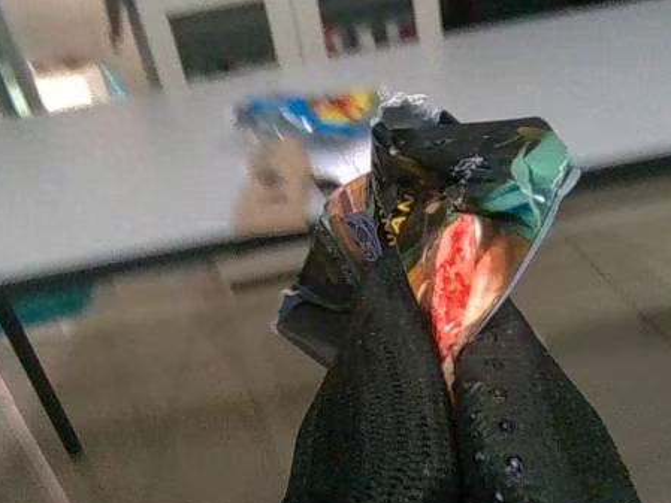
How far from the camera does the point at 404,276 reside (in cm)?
8.1

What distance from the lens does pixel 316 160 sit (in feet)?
1.647

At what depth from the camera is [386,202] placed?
0.108m

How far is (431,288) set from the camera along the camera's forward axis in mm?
75

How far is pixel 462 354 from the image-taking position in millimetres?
67

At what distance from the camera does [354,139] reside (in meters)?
0.517

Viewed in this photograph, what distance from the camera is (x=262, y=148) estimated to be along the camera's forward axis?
0.536m

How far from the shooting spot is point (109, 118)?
0.855 metres

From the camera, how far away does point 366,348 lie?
0.069 metres
